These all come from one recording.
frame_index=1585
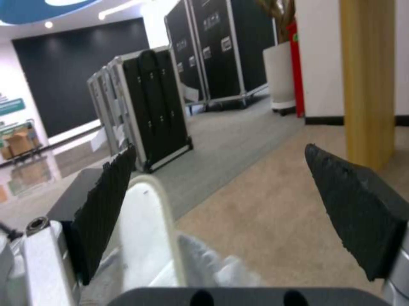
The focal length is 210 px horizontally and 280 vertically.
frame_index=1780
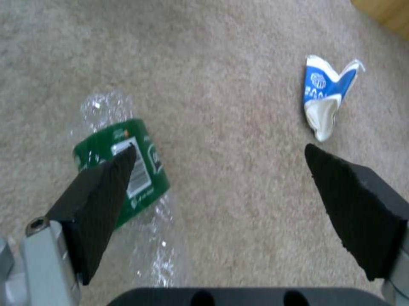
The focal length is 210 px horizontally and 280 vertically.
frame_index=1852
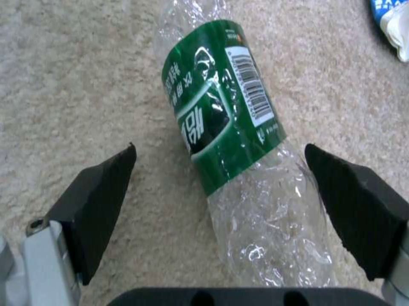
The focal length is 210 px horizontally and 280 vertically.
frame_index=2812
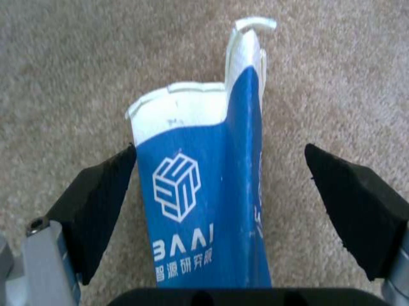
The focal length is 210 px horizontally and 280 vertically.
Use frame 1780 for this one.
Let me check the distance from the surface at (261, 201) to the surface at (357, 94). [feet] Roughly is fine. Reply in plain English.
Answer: The distance separating the surface at (261, 201) and the surface at (357, 94) is roughly 1ft.
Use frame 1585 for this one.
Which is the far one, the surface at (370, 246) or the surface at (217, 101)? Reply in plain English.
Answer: Given the surface at (370, 246) and the surface at (217, 101), the farther one from the lens is the surface at (217, 101).
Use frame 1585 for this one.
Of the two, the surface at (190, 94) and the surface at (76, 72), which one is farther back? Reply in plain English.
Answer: For the surface at (190, 94) versus the surface at (76, 72), the deeper object is the surface at (76, 72).
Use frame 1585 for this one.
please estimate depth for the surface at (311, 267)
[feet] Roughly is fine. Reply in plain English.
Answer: Along the camera's viewing axis, the surface at (311, 267) is 2ft out.
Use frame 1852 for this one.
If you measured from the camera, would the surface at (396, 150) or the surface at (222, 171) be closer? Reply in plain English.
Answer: Between the surface at (396, 150) and the surface at (222, 171), the one closer to the camera is the surface at (222, 171).
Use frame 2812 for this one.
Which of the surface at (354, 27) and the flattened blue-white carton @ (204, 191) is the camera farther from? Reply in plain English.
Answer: Comparing the flattened blue-white carton @ (204, 191) and the surface at (354, 27), the more distant object is the surface at (354, 27).
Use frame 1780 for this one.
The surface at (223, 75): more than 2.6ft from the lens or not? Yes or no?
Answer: No.
